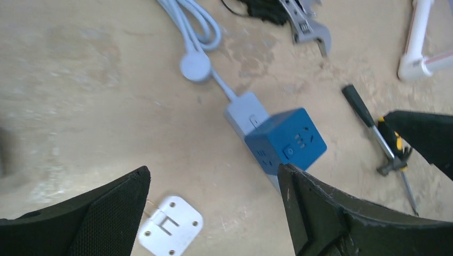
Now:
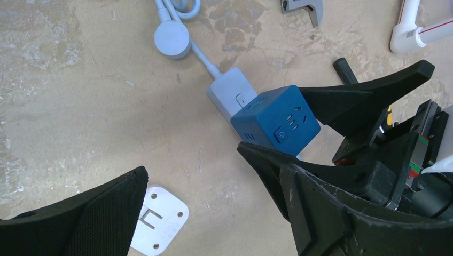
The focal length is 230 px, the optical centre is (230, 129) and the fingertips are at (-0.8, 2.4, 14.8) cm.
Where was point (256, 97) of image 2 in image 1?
[268, 118]
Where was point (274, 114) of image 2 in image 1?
[284, 133]
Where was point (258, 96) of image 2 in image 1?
[270, 117]
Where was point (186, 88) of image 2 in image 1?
[205, 109]
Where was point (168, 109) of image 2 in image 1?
[189, 127]
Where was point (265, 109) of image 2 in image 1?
[275, 127]
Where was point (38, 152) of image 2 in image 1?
[78, 159]
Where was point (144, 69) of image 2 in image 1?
[170, 91]
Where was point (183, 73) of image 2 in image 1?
[203, 96]
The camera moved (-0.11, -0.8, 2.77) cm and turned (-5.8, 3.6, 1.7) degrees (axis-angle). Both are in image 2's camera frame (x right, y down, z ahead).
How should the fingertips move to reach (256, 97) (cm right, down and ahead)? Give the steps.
In image 1: (268, 118)
Lens distortion: small
Without the rotation = (268, 118) rotated by (5.8, -3.6, -1.7) degrees = (253, 94)
Shift in x = 253 − 256 = -3 px, too small to triangulate
Depth by eye ≈ 25.2 cm
Right of the camera = (x − centre x) × depth ÷ focal length = (256 − 230) × 25.2 ÷ 230 = 2.8 cm
Down from the camera = (y − centre y) × depth ÷ focal length = (97 − 129) × 25.2 ÷ 230 = -3.5 cm
Offset = (right, down, depth) − fingertips = (2.8, -3.5, 25.2) − (-0.8, 2.4, 14.8) = (3.6, -5.9, 10.4) cm
Is that point where the fingertips would close? no
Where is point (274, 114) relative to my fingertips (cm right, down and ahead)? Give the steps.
In image 1: (284, 133)
Lens distortion: small
Without the rotation = (284, 133) rotated by (5.8, -3.6, -1.7) degrees = (269, 108)
Shift in y = 108 − 114 = -6 px, too small to triangulate
Depth by eye ≈ 21.5 cm
Right of the camera = (x − centre x) × depth ÷ focal length = (274 − 230) × 21.5 ÷ 230 = 4.1 cm
Down from the camera = (y − centre y) × depth ÷ focal length = (114 − 129) × 21.5 ÷ 230 = -1.4 cm
Offset = (right, down, depth) − fingertips = (4.1, -1.4, 21.5) − (-0.8, 2.4, 14.8) = (4.9, -3.8, 6.7) cm
Is that point where the fingertips would close? no
